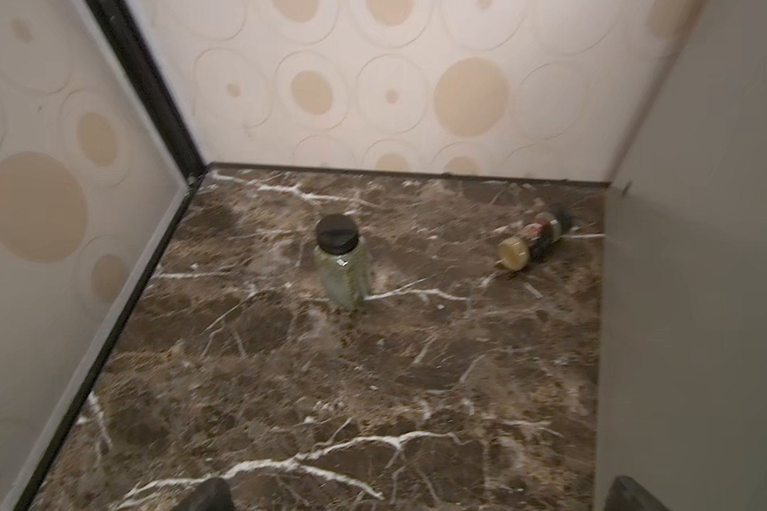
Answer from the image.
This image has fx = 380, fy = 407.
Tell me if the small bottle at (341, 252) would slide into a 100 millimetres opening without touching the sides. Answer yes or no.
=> Yes.
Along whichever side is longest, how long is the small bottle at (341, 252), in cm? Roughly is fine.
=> 11 centimetres.
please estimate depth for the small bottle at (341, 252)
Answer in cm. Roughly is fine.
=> 37 centimetres.
